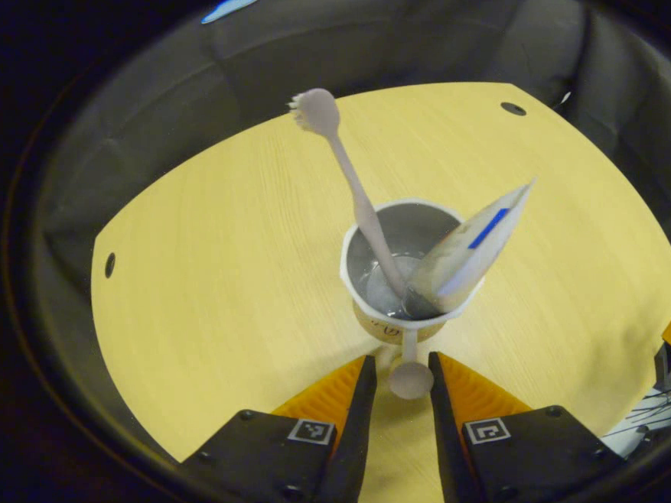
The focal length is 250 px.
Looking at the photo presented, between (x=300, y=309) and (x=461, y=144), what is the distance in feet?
1.259

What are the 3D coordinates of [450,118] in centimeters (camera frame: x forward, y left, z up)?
(37.3, -20.5, 29.9)

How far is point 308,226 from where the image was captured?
0.310 m

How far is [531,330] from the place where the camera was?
0.663 feet

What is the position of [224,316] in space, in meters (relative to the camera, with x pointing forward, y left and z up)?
(0.286, 0.148, -0.092)

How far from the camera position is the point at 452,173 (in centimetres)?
31.5

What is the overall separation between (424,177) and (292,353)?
310mm

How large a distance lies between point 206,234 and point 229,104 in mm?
378

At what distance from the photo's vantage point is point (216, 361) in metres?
0.263

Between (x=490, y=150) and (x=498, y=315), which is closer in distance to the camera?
(x=498, y=315)

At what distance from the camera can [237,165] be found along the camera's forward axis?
40.2 cm

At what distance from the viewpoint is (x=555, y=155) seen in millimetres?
302

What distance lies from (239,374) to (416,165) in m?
0.405

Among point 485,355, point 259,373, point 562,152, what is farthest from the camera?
point 562,152

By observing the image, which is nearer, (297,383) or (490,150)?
(297,383)

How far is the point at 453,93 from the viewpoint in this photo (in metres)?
0.418

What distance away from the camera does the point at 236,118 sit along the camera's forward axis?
487mm

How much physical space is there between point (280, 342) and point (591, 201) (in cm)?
56.3

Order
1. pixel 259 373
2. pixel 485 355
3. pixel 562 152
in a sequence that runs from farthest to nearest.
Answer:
1. pixel 562 152
2. pixel 259 373
3. pixel 485 355

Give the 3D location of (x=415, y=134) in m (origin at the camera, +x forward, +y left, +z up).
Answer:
(0.362, -0.125, 0.231)

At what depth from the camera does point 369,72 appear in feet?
1.455

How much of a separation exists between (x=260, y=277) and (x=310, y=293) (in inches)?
2.81

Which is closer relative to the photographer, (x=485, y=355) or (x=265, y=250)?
(x=485, y=355)
